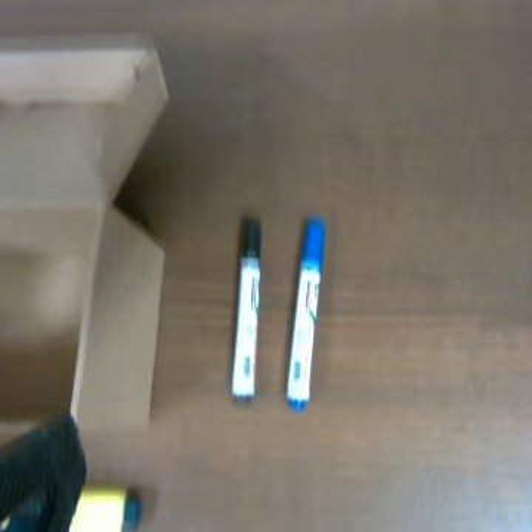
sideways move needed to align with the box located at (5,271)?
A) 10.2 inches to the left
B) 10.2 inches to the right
A
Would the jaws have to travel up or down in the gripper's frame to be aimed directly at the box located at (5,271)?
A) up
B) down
B
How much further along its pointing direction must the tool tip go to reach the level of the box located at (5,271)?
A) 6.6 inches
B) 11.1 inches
B
